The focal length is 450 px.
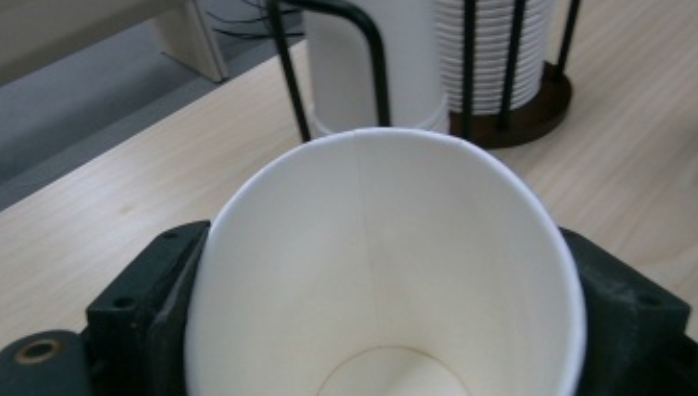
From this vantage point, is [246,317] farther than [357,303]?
No

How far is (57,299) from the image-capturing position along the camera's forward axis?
0.251 meters

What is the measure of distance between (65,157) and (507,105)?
5.243 feet

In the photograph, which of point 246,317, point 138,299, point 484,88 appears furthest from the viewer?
point 484,88

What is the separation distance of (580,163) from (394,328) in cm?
19.5

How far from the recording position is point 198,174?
1.051 ft

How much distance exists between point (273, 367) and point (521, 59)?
244 mm

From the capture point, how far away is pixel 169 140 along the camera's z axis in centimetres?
35.8

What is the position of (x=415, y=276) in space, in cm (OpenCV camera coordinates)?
(1.6, 1.9, 11.1)

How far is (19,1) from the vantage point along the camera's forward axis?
1.192 metres

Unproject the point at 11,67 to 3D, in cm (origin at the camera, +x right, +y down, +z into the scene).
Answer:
(-95.7, -37.0, 124.7)

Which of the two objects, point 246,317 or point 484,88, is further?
point 484,88

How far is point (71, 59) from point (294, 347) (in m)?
2.439

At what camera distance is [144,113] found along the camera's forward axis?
5.317 ft

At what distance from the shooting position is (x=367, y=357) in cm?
14.3

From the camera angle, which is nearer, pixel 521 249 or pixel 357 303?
pixel 521 249

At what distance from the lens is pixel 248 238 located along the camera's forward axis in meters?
0.089

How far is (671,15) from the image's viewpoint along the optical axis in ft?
1.246

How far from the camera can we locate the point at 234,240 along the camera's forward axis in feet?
0.282

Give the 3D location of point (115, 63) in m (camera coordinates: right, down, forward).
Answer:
(-1.030, -0.593, 1.967)

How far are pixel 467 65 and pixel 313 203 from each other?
6.61 inches

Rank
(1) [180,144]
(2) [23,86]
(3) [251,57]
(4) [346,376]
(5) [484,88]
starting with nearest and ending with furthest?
(4) [346,376], (5) [484,88], (1) [180,144], (3) [251,57], (2) [23,86]

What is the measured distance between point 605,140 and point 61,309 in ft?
1.108
